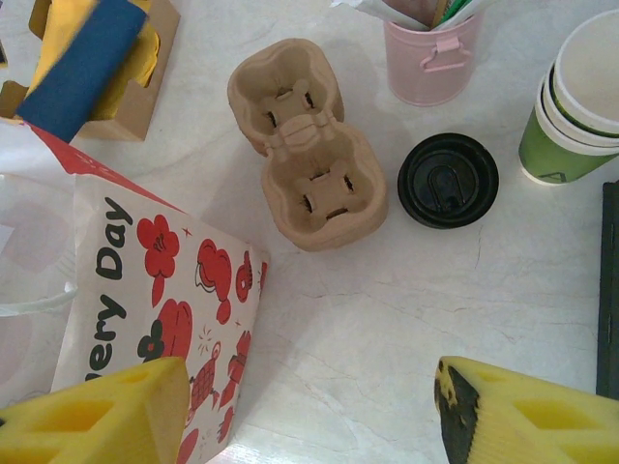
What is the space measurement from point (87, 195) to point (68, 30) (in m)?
0.527

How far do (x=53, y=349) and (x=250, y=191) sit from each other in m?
0.251

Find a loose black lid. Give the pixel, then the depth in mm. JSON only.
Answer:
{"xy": [447, 180], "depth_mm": 374}

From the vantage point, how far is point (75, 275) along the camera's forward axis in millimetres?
170

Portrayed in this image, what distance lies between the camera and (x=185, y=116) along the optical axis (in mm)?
510

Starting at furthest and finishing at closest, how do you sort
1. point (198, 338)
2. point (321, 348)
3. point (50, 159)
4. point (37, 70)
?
1. point (37, 70)
2. point (321, 348)
3. point (198, 338)
4. point (50, 159)

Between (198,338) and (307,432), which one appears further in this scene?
(307,432)

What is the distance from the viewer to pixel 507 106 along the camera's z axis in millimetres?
404

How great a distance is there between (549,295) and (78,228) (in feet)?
1.256

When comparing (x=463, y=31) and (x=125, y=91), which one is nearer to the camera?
(x=463, y=31)

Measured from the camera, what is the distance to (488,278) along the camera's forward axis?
0.369m

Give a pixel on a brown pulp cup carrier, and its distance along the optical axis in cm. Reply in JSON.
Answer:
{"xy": [308, 145], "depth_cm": 35.8}

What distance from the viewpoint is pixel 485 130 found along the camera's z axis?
404 millimetres

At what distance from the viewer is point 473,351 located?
1.173 feet

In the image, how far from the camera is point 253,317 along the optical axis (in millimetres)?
390

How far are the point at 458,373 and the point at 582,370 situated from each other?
34.3 centimetres

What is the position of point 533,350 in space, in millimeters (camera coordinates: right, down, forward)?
(209, 107, 345)

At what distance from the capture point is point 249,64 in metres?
0.392

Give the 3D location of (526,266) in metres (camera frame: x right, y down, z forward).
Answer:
(0.213, 0.032, 0.363)
